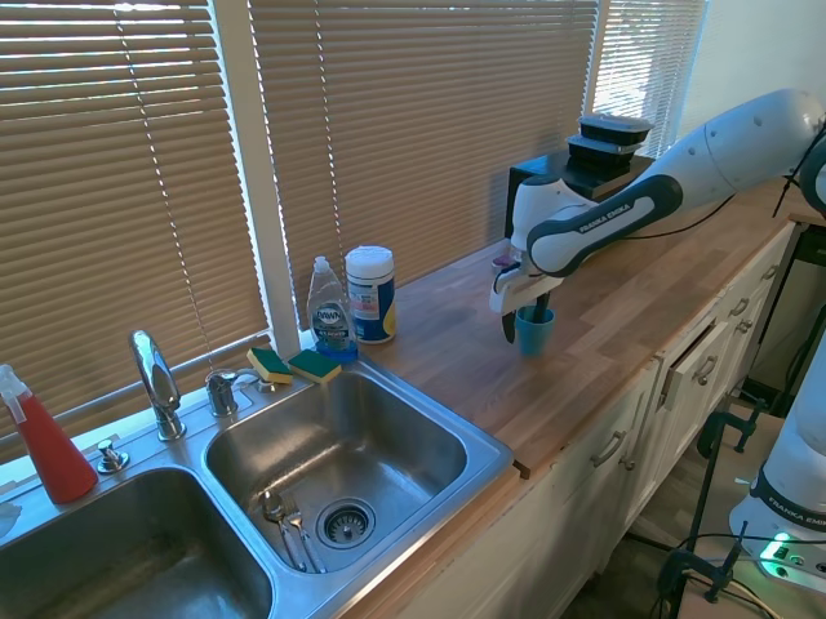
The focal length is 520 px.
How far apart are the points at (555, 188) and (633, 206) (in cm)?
18.4
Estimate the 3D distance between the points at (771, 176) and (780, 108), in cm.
8.9
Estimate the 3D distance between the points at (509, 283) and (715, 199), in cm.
36.7
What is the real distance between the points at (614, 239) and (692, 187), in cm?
12.2
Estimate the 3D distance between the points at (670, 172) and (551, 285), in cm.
39.2
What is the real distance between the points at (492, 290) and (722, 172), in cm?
43.4
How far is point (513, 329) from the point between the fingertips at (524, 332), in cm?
6.6
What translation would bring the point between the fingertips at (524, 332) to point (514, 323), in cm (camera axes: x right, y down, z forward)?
-3.5, -2.1, -6.2
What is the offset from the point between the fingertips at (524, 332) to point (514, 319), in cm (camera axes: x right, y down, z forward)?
-3.6, -2.9, -6.8
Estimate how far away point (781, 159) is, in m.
0.657
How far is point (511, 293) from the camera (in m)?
1.005
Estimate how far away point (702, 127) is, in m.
0.717
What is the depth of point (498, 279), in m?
0.984
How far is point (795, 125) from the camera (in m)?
0.630
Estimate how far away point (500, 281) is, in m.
0.989
